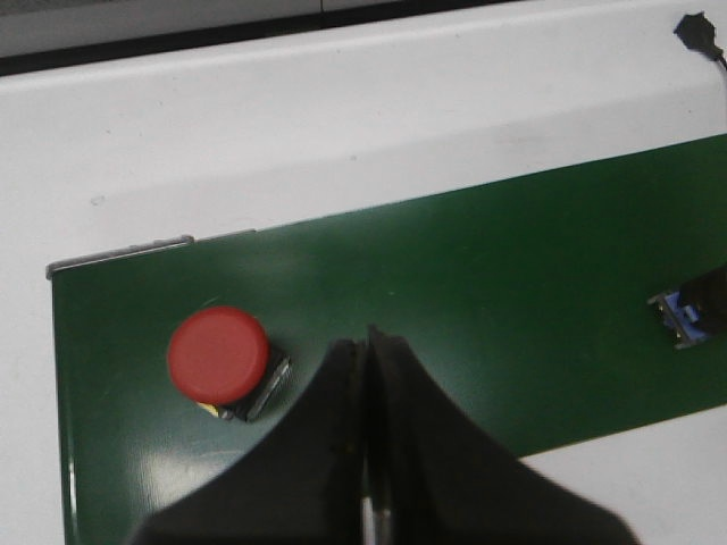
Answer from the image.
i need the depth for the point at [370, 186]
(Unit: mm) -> 397
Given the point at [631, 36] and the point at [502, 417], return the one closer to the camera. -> point at [502, 417]
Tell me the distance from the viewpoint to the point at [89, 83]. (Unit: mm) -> 422
